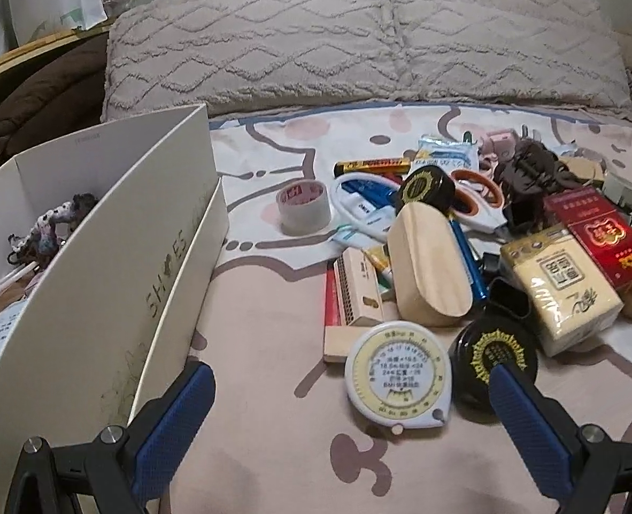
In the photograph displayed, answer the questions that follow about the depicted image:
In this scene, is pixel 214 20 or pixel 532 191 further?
pixel 214 20

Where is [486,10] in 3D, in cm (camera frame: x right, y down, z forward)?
(36.6, -57.1, 51.8)

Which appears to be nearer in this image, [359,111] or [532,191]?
[532,191]

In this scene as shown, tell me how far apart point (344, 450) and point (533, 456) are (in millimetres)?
96

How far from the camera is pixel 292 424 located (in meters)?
0.152

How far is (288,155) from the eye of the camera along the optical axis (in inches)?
15.22

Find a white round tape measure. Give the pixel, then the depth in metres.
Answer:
(397,377), 0.142 metres

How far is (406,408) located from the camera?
0.448 ft

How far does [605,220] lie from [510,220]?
0.079m

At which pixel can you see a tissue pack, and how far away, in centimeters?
(559, 293), 14.3 centimeters

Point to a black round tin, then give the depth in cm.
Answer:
(494,351), 14.0 cm

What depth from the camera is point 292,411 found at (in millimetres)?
158

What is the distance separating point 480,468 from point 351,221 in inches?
6.93

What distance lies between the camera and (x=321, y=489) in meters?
0.124

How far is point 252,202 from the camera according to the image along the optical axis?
1.076 feet

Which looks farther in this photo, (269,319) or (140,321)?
(269,319)

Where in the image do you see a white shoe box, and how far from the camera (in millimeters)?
(85, 289), 104 millimeters

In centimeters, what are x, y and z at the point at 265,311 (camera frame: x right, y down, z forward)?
(-3.4, 3.6, 21.6)

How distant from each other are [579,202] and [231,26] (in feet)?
2.199

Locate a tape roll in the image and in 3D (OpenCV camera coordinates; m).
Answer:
(302, 205), at (-0.011, -0.041, 0.263)

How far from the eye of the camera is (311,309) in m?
0.212

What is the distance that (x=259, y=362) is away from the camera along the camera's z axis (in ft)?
0.607
